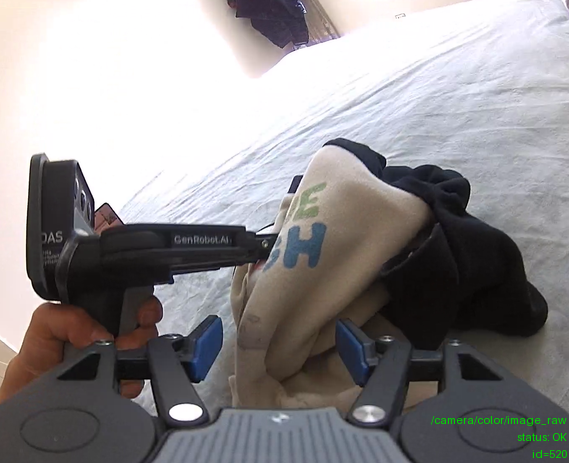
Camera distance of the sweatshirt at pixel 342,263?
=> 13.9 cm
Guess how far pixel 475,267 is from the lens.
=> 13.2 cm
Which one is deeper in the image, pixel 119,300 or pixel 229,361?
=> pixel 229,361
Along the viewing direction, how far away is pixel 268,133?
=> 74.3 cm
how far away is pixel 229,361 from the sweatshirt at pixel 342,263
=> 18.7 cm
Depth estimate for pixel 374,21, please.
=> 208.7 cm
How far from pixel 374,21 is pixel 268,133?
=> 216.8 cm
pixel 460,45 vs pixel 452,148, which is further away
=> pixel 460,45
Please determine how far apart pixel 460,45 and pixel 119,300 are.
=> 79.8 cm
